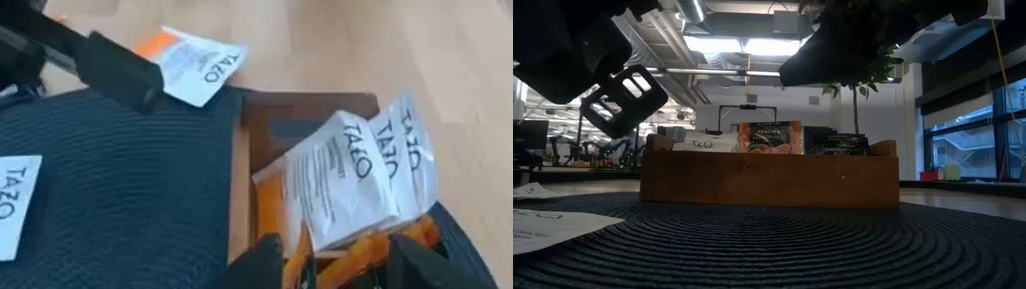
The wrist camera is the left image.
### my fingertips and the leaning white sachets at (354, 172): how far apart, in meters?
about 0.120 m

